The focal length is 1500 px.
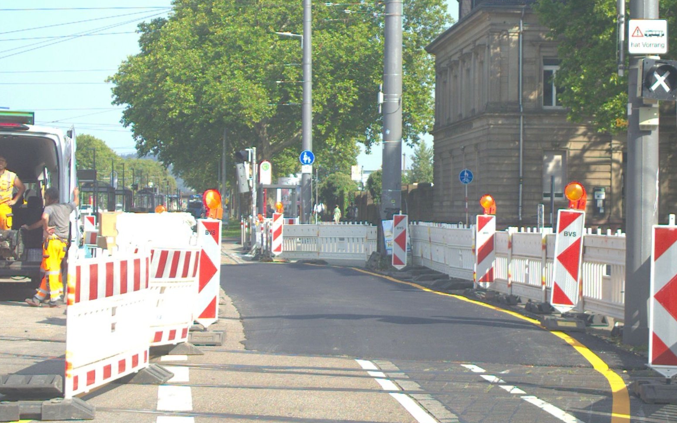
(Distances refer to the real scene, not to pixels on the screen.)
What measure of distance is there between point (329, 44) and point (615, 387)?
65465 millimetres

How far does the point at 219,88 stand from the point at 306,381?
6363cm

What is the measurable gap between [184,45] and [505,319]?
204ft

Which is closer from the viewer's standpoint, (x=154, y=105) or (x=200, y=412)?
(x=200, y=412)

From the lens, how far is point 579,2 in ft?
188

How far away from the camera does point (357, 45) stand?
79617mm

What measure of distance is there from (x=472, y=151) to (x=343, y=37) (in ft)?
48.1

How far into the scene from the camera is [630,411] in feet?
34.4

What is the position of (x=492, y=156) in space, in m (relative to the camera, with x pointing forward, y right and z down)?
(66.18, 6.82, -2.44)

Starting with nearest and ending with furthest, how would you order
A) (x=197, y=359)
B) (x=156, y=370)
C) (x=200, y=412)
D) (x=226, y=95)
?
(x=200, y=412), (x=156, y=370), (x=197, y=359), (x=226, y=95)

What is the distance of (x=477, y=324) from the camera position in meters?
16.5

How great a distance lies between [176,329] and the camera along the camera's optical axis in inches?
535

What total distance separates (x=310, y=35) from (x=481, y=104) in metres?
11.3

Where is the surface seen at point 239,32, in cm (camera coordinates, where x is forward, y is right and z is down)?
(7753, -511, -922)

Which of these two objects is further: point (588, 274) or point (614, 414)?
point (588, 274)

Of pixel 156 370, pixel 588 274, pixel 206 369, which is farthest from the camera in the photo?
pixel 588 274

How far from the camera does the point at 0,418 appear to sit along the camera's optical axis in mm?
9702

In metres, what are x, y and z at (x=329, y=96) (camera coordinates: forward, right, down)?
(77.07, -0.45, -5.88)

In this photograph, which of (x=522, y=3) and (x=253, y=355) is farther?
(x=522, y=3)

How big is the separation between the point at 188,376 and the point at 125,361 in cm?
138

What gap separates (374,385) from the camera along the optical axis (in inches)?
467

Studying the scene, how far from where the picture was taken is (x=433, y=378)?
490 inches

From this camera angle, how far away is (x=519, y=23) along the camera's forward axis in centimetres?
6291
